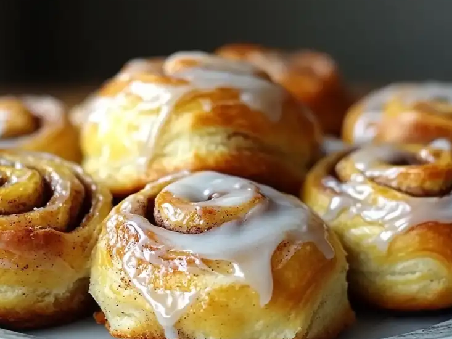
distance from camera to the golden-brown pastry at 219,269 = 39.1 cm.
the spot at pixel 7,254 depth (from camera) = 40.8 cm.
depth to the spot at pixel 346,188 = 44.2 cm.
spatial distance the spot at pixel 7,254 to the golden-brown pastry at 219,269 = 7.2 cm.
